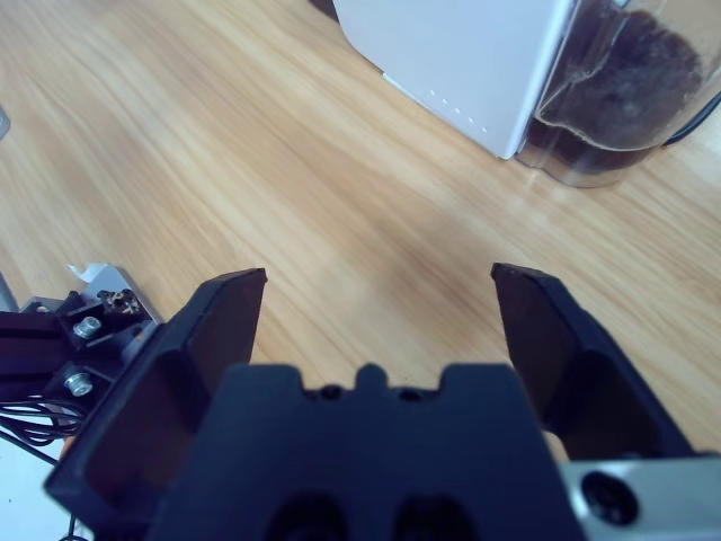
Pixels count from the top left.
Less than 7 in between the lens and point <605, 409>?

yes

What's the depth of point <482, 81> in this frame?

~7.4 in

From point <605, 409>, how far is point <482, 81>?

~7.3 in

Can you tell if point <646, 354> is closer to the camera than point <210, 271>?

yes

